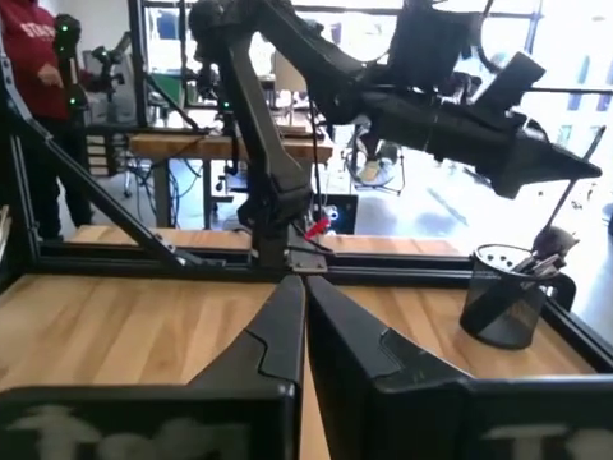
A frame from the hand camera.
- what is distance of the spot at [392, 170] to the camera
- That's 3.829 meters.
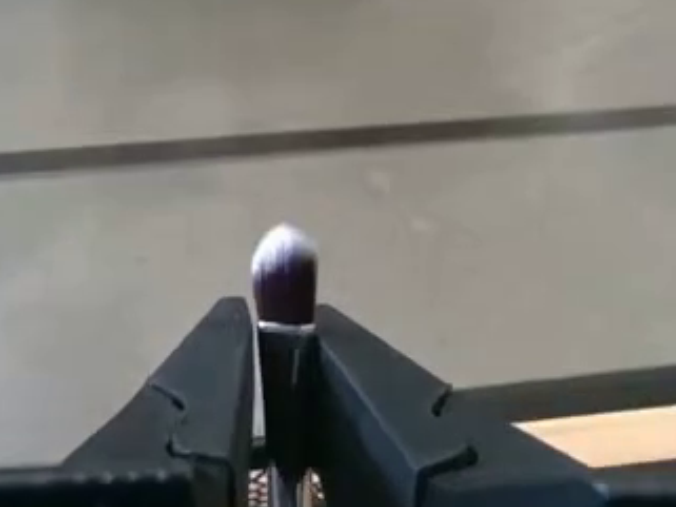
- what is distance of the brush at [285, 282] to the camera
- That's 0.095 meters.
